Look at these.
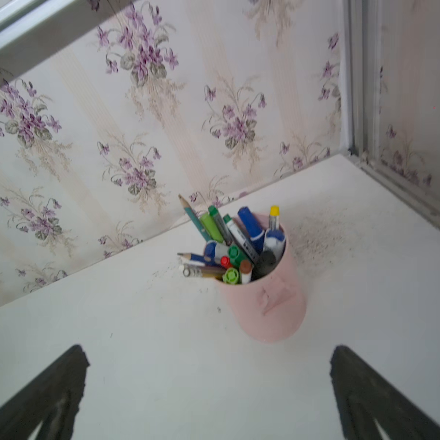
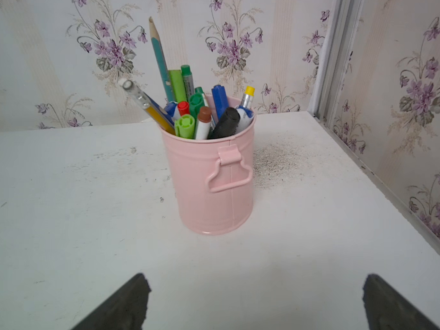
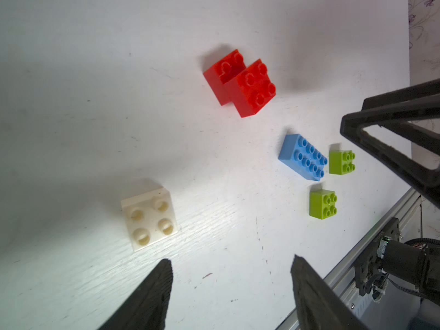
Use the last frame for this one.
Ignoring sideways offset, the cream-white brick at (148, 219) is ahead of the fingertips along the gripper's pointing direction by 0.033 metres.
